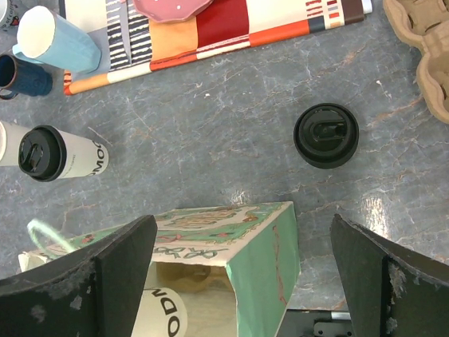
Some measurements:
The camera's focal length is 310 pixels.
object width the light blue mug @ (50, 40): 77 mm
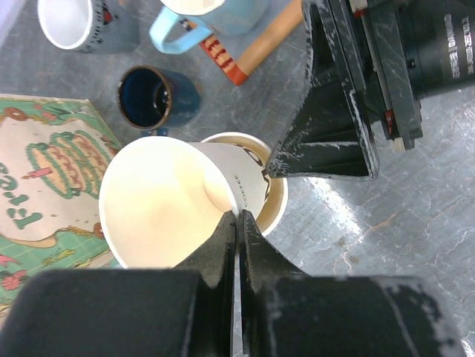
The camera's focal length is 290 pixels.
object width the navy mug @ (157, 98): 56 mm
